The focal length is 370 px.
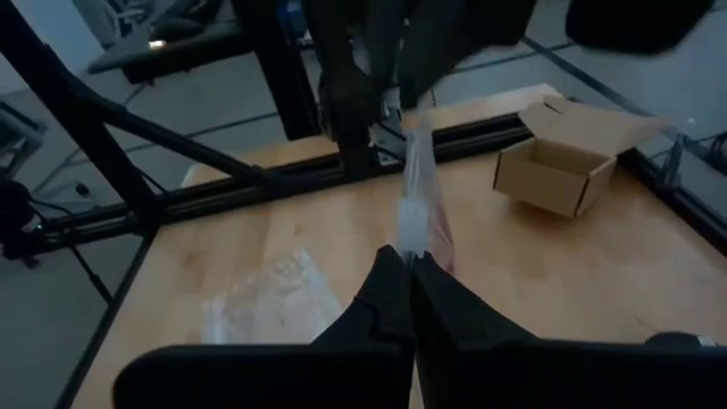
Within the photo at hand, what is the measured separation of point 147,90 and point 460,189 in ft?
13.483

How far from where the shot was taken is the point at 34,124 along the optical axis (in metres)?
1.810

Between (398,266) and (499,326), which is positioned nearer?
(499,326)

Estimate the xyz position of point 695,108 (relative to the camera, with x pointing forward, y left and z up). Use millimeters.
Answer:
(1730, -1555, 464)

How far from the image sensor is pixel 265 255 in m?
0.519

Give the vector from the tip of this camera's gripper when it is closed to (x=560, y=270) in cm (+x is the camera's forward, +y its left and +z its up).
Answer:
(29.5, -20.2, -5.2)

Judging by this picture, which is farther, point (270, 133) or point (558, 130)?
point (270, 133)

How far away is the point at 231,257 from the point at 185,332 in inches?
4.68

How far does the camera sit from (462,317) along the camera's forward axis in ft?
0.217

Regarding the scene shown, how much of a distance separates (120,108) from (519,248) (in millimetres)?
559

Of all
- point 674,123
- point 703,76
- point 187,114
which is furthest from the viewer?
point 187,114

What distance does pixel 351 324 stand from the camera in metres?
0.064

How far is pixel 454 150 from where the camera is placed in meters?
0.594

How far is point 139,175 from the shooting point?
577mm

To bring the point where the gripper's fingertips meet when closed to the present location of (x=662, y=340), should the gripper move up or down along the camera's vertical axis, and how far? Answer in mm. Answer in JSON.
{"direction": "down", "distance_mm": 91}

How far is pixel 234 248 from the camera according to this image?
1.783 feet

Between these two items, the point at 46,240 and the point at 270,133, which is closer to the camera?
the point at 46,240

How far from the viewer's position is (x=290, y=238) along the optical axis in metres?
0.535

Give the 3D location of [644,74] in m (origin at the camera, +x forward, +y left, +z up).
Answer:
(2.046, -1.554, 0.740)

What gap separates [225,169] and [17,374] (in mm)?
1399

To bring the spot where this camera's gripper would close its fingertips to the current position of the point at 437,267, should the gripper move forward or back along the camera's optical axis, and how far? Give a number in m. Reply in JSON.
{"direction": "back", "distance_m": 0.018}

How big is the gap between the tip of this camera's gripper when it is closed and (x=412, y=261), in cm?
1.4

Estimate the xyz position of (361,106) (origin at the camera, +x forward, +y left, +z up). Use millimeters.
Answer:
(523, 8, 142)

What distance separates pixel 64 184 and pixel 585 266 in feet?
9.823

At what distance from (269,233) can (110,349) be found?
24.0 cm

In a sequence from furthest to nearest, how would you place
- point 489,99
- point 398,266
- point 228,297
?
point 489,99, point 228,297, point 398,266

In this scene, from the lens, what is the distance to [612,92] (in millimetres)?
1973
